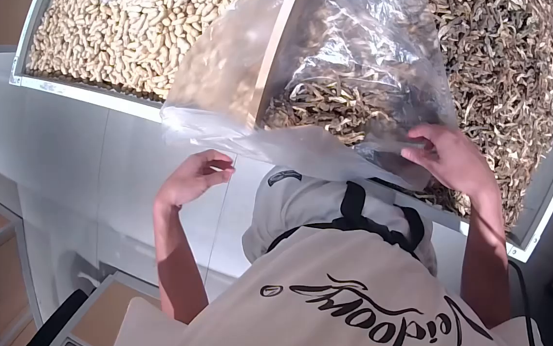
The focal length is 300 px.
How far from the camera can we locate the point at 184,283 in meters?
0.417

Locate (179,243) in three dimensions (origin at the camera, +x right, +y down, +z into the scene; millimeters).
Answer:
(-153, 103, 437)

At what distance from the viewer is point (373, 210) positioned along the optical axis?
0.417 metres

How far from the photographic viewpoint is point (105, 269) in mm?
1915

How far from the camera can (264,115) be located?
0.522 metres

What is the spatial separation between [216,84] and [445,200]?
0.545 metres

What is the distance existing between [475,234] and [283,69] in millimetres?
403

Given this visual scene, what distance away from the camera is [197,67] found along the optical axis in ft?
1.881

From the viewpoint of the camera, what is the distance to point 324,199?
0.438 meters

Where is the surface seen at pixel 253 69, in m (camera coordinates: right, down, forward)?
(-0.049, -0.198, 0.548)

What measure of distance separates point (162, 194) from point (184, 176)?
0.043 meters

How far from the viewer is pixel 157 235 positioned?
42.4 centimetres

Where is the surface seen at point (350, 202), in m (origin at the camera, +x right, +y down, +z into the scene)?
(0.104, 0.041, 0.412)

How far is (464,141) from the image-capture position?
333 millimetres

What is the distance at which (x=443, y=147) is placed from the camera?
340mm

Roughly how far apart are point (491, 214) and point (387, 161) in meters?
0.290
